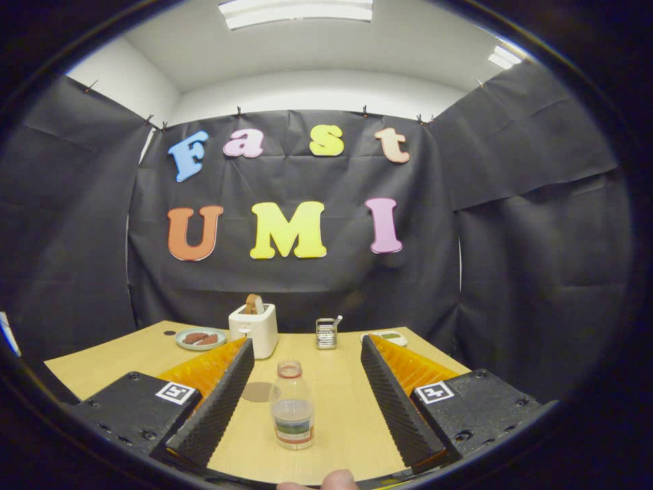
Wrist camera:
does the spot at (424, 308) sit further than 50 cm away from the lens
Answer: Yep.
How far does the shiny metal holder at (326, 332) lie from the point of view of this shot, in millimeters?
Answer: The camera is 716 mm from the shiny metal holder at (326, 332).
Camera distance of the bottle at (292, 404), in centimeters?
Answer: Roughly 22.1 cm.
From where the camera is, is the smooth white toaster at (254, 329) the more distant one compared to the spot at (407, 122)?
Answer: Nope.
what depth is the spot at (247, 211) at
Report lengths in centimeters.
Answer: The depth is 101.9 cm.
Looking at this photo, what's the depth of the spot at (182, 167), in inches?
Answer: The spot at (182, 167) sits about 41.7 in away.
